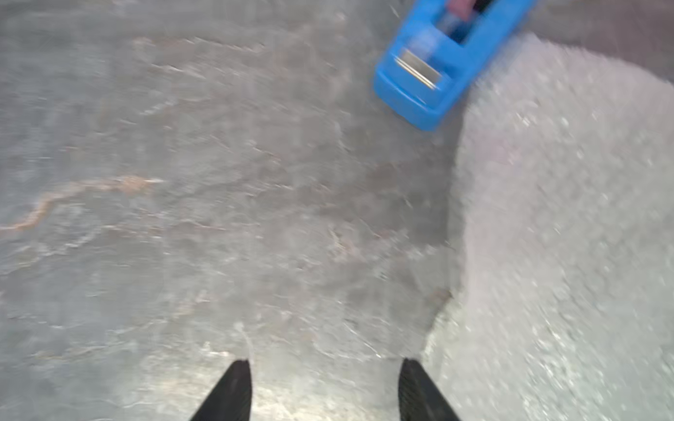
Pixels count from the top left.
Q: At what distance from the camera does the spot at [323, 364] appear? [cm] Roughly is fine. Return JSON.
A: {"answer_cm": 22}
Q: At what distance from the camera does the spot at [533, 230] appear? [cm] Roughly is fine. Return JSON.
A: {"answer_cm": 21}
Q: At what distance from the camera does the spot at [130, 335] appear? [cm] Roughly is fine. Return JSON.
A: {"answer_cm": 23}
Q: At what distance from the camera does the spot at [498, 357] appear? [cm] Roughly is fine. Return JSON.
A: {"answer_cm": 21}
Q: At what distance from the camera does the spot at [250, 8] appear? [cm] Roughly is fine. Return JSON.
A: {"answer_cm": 24}
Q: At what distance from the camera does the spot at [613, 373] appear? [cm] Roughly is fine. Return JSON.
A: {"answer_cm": 20}
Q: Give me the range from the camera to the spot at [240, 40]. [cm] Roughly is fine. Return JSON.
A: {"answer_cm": 24}
